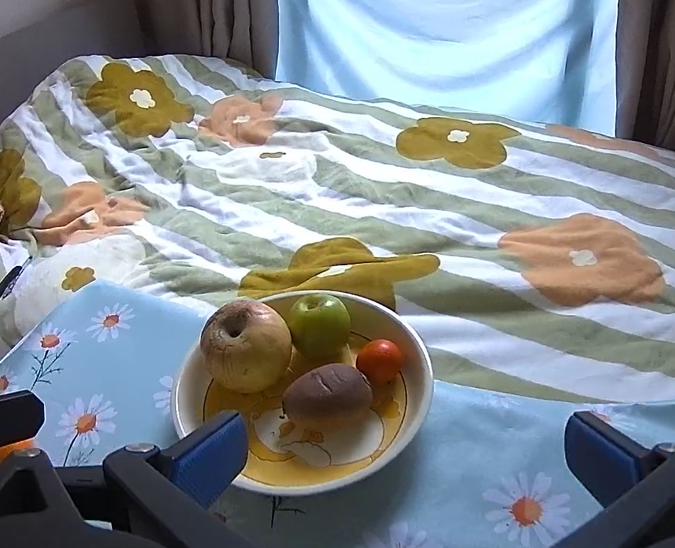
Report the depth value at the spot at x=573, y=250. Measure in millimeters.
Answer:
825 mm.
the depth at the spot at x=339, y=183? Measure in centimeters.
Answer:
106.7 cm.
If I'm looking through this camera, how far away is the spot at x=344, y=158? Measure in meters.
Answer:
1.134 m.
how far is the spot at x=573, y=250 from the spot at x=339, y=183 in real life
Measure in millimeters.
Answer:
486 mm.
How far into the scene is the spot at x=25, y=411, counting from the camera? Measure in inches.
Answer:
6.6 in.
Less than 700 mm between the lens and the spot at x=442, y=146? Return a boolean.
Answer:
False
